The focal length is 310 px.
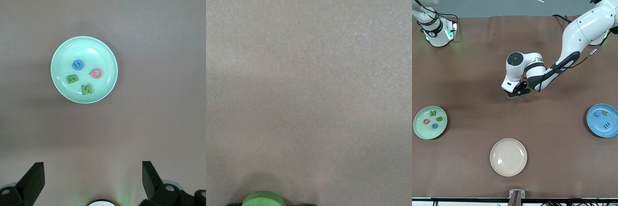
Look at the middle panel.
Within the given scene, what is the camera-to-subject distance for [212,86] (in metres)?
0.14

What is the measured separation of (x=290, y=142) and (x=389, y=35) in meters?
0.07

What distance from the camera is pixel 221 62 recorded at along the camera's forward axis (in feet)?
0.47

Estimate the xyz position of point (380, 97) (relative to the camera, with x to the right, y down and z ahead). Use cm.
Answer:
(3.5, -0.2, 15.0)

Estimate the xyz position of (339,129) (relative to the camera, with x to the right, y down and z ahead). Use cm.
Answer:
(1.5, 1.3, 15.0)

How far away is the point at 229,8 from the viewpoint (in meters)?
0.14

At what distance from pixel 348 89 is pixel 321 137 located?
0.03m

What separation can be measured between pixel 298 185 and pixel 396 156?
0.05 metres

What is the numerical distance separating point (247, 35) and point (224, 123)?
0.143ft

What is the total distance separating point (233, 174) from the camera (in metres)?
0.15

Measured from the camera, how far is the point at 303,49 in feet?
0.48

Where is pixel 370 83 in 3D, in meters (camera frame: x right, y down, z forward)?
(0.029, -0.009, 0.149)

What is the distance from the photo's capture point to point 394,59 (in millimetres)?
149

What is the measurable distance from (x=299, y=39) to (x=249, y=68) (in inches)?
1.08

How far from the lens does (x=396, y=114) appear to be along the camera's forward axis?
5.97 inches

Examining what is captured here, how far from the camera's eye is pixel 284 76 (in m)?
0.15

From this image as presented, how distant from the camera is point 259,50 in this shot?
144 mm

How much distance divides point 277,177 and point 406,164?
2.58 inches
